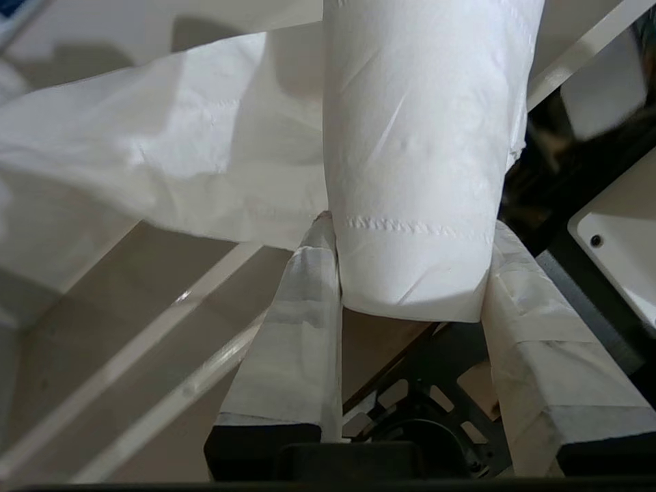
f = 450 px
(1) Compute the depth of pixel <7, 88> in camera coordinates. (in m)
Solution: 0.379 m
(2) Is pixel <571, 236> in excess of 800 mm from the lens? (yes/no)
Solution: no
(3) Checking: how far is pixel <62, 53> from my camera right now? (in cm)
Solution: 37.7 cm
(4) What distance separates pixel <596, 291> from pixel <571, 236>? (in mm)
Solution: 53 mm
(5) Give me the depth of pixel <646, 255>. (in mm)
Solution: 317 mm
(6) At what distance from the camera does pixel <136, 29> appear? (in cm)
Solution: 38.3 cm
